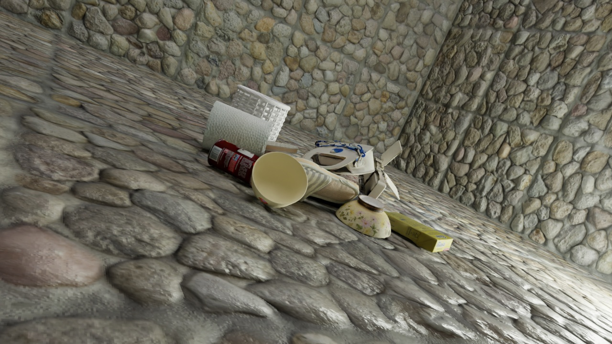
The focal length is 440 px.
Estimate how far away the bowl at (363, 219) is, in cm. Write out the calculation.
Opposite edges: (337, 209), (390, 235)
Actual span: about 14.4 cm
Apparent span = sqrt((390 - 337)^2 + (235 - 209)^2) = 59 px
Distance from the camera = focal length * actual span / apparent span = 440 * 14.4 / 59 = 107.4 cm
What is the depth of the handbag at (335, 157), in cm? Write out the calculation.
Opposite edges: (303, 155), (374, 163)
Actual span: about 20.9 cm
Apparent span = sqrt((374 - 303)^2 + (163 - 155)^2) = 71 px
Distance from the camera = focal length * actual span / apparent span = 440 * 20.9 / 71 = 129.5 cm
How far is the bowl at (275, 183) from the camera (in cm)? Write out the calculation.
Opposite edges: (250, 180), (307, 180)
Actual span: about 11.9 cm
Apparent span = 307 - 250 = 57 px
Distance from the camera = focal length * actual span / apparent span = 440 * 11.9 / 57 = 91.9 cm
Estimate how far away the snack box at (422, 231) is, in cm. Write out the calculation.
Opposite edges: (385, 212), (452, 242)
Actual span: about 20.1 cm
Apparent span = sqrt((452 - 385)^2 + (242 - 212)^2) = 73 px
Distance from the camera = focal length * actual span / apparent span = 440 * 20.1 / 73 = 121.2 cm
